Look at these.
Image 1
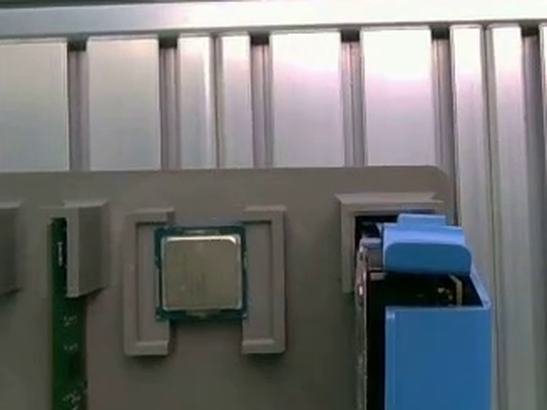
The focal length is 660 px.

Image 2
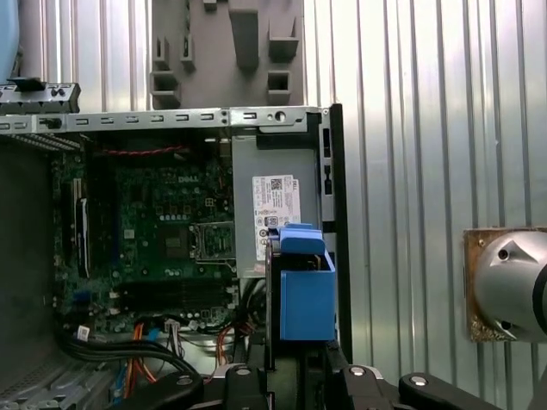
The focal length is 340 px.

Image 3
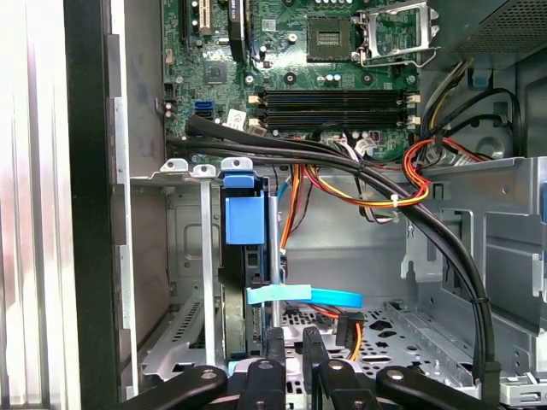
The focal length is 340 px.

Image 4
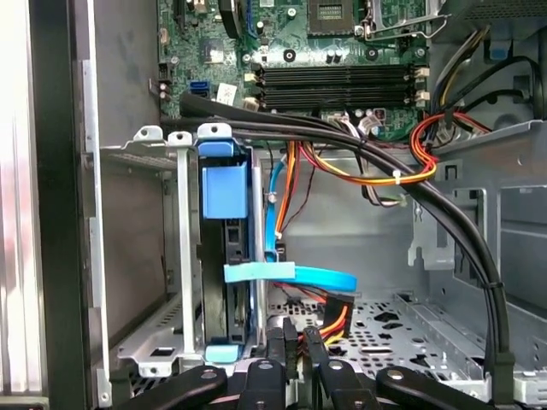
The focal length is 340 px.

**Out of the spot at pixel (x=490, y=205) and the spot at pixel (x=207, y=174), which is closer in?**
spot at pixel (x=207, y=174)

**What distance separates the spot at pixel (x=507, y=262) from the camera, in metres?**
0.208

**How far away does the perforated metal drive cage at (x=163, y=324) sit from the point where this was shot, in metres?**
0.227

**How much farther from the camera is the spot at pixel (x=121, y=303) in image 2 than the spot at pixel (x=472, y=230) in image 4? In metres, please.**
0.237

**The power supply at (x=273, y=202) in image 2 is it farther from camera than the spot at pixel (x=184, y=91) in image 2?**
No

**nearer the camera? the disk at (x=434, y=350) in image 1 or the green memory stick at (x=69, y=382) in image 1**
disk

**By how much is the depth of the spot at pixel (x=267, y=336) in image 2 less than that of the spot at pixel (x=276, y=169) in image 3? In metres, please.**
0.146

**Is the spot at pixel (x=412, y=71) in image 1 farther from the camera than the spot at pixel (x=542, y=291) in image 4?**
Yes

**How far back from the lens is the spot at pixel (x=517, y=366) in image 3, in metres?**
0.206

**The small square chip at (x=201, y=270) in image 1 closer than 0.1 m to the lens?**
No

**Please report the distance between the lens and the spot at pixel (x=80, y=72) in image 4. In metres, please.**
0.160

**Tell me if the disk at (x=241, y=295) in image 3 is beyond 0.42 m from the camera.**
No

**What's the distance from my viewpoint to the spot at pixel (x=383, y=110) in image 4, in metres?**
0.301

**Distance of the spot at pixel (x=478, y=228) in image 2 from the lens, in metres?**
0.475

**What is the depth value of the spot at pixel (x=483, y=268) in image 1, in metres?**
0.279

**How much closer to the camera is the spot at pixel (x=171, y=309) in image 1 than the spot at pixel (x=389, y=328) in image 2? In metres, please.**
0.198

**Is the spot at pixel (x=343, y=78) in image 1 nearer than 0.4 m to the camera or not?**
Yes

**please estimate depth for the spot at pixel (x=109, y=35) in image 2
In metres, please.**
0.471

